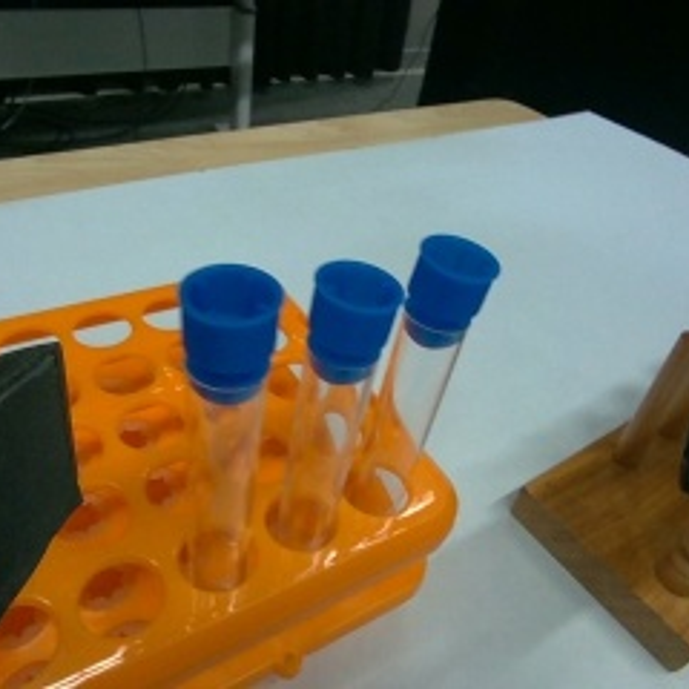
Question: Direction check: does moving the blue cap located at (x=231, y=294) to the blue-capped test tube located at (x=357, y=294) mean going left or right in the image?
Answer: right

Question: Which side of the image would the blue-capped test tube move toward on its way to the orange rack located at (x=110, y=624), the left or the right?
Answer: left

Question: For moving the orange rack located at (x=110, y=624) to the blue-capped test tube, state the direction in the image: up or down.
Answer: up

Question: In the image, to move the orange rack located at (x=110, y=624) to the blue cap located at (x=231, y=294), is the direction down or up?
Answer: up

